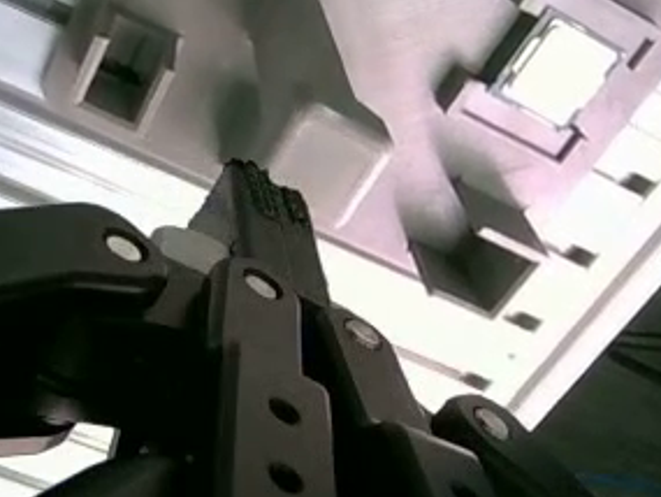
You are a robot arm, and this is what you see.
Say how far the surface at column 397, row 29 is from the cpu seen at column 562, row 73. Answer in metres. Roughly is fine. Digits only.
0.06
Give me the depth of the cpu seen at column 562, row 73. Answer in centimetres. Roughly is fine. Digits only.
37
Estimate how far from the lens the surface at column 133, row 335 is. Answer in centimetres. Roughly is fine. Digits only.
11
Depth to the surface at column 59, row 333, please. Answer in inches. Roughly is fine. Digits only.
4
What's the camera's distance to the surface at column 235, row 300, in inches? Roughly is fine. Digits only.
5
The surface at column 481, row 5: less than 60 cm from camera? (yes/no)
yes
